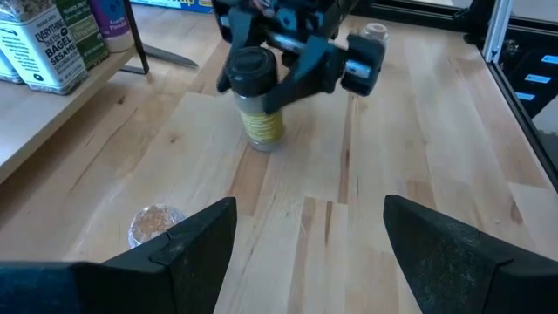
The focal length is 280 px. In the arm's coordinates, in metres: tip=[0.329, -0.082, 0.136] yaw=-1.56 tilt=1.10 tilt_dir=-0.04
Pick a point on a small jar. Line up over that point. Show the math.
Small jar: pixel (250, 69)
Where the gripper would land: (277, 311)
Gap right in the image ~ -0.032 m
Gap up in the image ~ 0.151 m
Image right, in the arm's axes = (cos(yaw), sin(yaw)) = (cos(-1.56), sin(-1.56)) = (0.011, -1.000)
Image up, in the arm's axes = (-sin(yaw), cos(yaw)) = (1.000, 0.011)
Move = gap right * image right + gap up * image up = -0.032 * (0.011, -1.000) + 0.151 * (1.000, 0.011) = (0.151, 0.034) m
Goal = tip + move = (0.329, -0.082) + (0.151, 0.034) = (0.480, -0.048) m
Distance to move = sqrt(0.151**2 + 0.034**2) = 0.155 m
Already lined up (within 0.02 m)? 0.155 >= 0.02, so no
